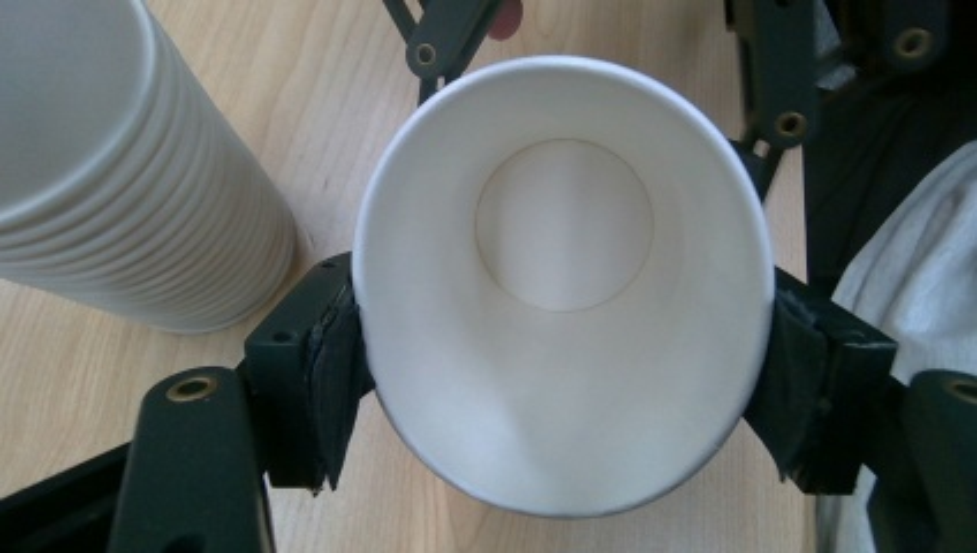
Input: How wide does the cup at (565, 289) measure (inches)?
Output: 2.7
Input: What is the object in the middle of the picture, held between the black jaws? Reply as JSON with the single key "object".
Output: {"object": "white cup"}
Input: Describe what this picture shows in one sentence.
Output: A black gripper holds an empty white cup over a light wood-grain table, with a stack of similar cups to the left and some grey fabric at the right edge.
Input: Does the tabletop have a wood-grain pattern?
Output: Yes, the tabletop has a light wood-grain pattern.
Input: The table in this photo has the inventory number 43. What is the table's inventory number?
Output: Number 43
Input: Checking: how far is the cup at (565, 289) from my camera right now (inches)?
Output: 5.6
